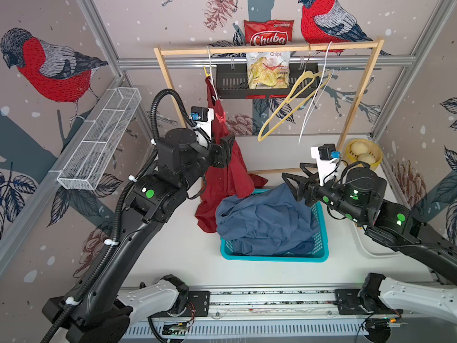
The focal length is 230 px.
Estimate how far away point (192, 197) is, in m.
0.53
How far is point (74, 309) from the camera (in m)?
0.36
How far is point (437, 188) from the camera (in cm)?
87.5
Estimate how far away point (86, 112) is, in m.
0.81
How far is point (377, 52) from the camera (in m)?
0.65
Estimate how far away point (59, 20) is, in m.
0.69
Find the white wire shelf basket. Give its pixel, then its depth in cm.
(83, 169), 71.0 cm
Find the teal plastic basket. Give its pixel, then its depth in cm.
(320, 252), 78.9 cm
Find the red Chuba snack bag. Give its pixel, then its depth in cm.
(268, 32), 86.5 cm
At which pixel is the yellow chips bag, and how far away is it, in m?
(264, 70), 0.871 m
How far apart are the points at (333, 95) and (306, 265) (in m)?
0.77
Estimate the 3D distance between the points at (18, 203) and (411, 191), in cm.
134.2
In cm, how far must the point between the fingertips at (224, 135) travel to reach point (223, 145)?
10.3
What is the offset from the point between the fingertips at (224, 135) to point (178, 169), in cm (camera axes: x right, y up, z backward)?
-6.5, -7.8, 19.1
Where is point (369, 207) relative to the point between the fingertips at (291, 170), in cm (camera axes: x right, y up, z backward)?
12.2, -6.2, 16.9
